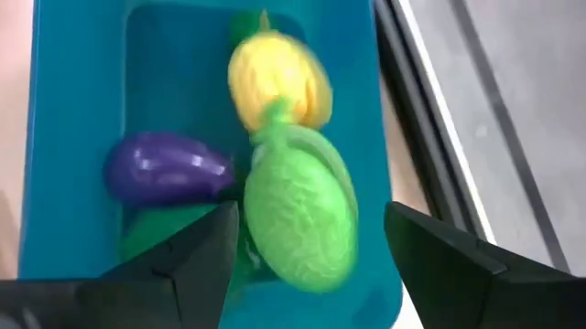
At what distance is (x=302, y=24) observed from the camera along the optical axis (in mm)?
190

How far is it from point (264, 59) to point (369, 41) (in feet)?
0.15

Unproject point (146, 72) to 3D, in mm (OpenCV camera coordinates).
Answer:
(-80, -50, 165)

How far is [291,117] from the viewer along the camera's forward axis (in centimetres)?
13.3

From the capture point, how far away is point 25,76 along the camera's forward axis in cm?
15.1

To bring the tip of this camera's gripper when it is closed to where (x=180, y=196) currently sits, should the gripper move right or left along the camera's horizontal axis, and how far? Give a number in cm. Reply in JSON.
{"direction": "left", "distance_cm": 6.0}

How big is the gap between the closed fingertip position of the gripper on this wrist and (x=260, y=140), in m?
0.04

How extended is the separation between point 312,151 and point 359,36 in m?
0.06

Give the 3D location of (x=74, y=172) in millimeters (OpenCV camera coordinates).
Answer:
(-83, 3, 114)

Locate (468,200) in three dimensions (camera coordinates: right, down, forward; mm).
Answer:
(110, 23, 183)

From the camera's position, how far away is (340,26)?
0.15m

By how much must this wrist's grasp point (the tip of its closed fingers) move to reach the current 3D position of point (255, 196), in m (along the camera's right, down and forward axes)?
(-0.024, -0.006, 0.007)

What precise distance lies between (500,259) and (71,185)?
5.39 inches

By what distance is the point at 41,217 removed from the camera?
0.311 feet

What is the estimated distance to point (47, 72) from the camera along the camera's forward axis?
3.99 inches

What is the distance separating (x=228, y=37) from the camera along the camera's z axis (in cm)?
17.9

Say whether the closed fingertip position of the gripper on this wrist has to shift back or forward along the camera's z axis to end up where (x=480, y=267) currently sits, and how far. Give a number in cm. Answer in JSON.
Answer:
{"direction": "back", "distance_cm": 4.7}

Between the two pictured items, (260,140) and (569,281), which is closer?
(569,281)

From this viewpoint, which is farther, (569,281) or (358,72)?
(358,72)

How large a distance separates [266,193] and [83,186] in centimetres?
7.5

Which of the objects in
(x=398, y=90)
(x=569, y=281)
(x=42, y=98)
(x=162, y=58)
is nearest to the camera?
(x=569, y=281)

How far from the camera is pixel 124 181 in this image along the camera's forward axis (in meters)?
0.13

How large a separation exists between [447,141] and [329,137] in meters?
0.08

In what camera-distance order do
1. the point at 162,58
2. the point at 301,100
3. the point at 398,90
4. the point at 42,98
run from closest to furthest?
the point at 42,98 < the point at 301,100 < the point at 162,58 < the point at 398,90

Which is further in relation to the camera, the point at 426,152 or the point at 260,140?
the point at 426,152

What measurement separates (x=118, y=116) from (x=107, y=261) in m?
0.07

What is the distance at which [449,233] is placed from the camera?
79 millimetres
